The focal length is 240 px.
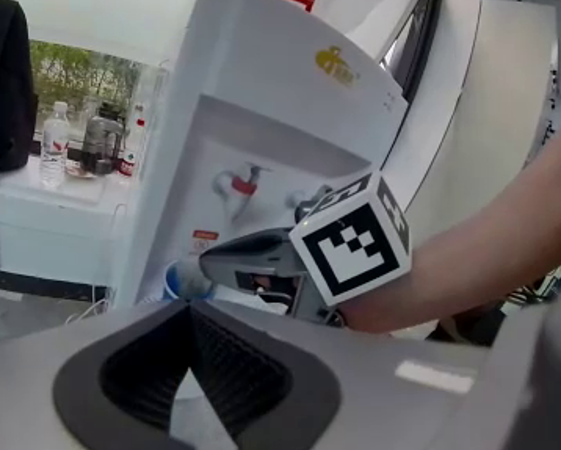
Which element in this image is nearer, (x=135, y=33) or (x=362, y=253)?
(x=362, y=253)

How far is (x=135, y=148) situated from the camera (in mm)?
615

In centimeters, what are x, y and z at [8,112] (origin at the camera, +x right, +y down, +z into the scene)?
(-64.3, -26.6, 27.8)

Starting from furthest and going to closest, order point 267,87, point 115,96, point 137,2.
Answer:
point 115,96 → point 137,2 → point 267,87

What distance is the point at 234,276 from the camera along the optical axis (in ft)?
0.77

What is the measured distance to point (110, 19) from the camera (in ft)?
1.46

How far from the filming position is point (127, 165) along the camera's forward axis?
2.061 ft

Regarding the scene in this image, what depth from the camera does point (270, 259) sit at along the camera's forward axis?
0.734 feet

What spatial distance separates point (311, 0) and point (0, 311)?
1.14m

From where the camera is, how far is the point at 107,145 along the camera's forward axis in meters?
0.57

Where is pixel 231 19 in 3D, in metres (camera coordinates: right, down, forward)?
(-0.027, -0.164, 0.147)

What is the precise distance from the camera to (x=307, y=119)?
23.5cm

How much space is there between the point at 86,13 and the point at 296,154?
0.84 metres

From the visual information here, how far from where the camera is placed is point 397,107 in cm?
29.3

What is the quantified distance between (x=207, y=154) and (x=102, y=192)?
528mm

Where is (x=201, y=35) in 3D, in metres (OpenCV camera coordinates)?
(-0.052, -0.151, 0.145)

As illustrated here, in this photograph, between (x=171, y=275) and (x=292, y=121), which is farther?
(x=171, y=275)

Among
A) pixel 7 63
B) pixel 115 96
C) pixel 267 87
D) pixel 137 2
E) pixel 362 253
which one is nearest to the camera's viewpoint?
pixel 362 253

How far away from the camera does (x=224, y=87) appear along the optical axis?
0.18 metres

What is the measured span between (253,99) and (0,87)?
65.4cm

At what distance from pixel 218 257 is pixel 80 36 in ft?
2.79

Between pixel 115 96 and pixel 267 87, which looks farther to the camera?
pixel 115 96

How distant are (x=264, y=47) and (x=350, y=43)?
0.326ft
